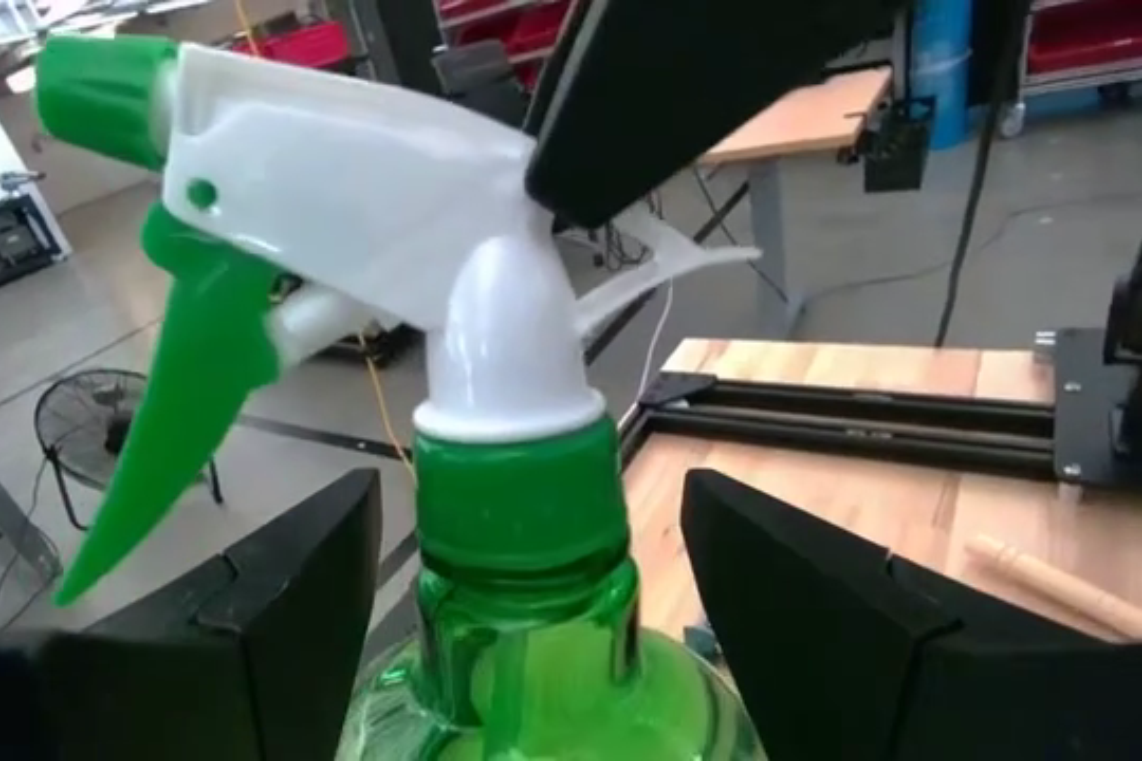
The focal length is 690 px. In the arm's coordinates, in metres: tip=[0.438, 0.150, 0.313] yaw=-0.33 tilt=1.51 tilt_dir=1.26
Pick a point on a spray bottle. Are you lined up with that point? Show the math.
Spray bottle: at (345, 182)
Going straight down, the gripper lands at: (538, 506)
Gap right in the picture ≈ -0.013 m
Gap up in the picture ≈ -0.010 m, ignoring height (the point only appears above the landing spot because of the viewpoint)
Picture right, in the arm's axes = (cos(yaw), sin(yaw)) = (cos(-0.33), sin(-0.33)) = (0.946, -0.324)
Picture up, in the arm's axes = (-sin(yaw), cos(yaw)) = (0.324, 0.946)
Move = gap right × picture right + gap up × picture up = -0.013 × (0.946, -0.324) + (-0.010) × (0.324, 0.946) = (-0.016, -0.005) m
New position = tip + move = (0.438, 0.150) + (-0.016, -0.005) = (0.422, 0.145) m
Length of the move = √((-0.016)² + (-0.005)²) = 0.017 m
Lined up (within 0.02 m)? 0.017 < 0.02, so yes
